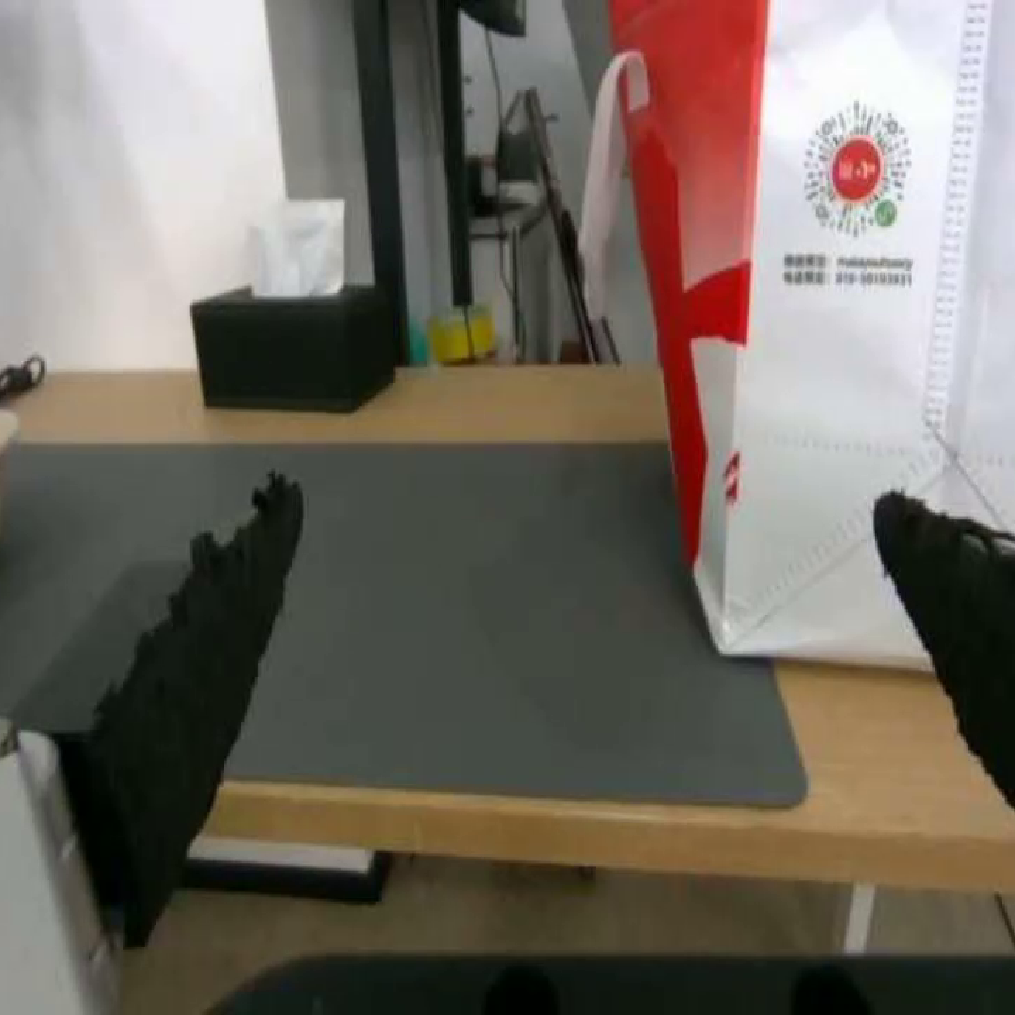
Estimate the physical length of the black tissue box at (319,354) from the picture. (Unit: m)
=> That's around 0.230 meters.
